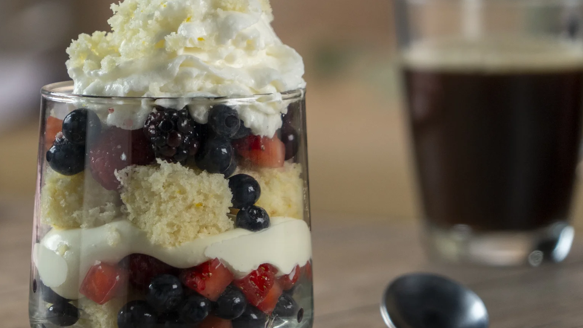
Measured from the camera, the closer of the glass dessert cup and the glass mug of coffee is the glass dessert cup.
The distance from the blackberry at (171, 134) to the glass dessert cup at (172, 240) is 0.03 meters.
